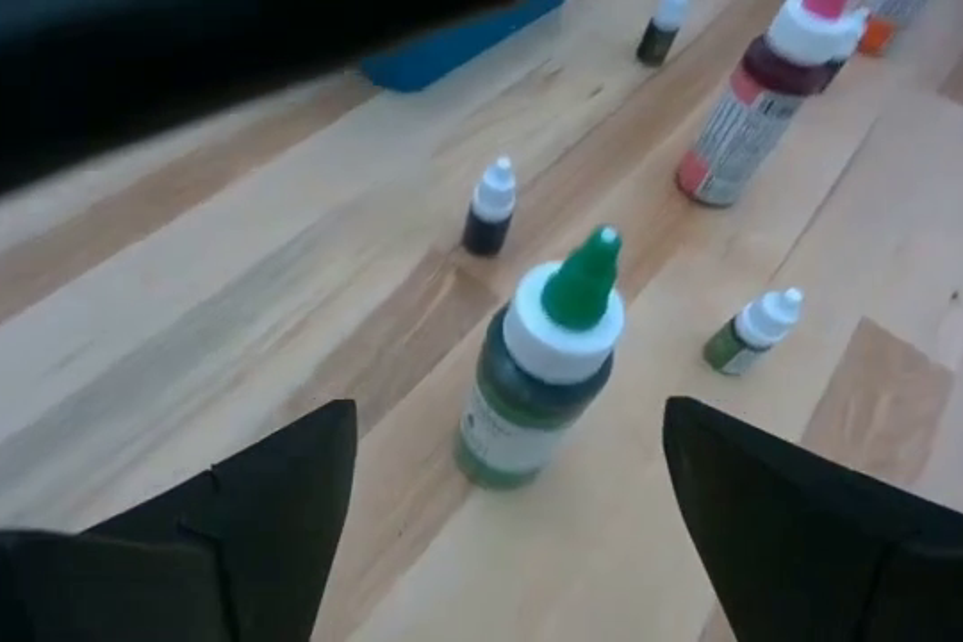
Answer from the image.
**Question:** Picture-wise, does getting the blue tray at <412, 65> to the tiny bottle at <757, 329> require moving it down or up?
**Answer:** Down.

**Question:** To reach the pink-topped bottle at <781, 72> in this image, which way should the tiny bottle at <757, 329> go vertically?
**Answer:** Up.

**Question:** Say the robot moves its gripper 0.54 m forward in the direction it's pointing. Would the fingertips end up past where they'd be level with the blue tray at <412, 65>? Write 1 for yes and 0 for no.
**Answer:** 1

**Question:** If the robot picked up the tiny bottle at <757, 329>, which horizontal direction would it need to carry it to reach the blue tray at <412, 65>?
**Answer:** Left.

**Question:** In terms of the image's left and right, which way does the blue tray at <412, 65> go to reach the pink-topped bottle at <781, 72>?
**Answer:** Right.

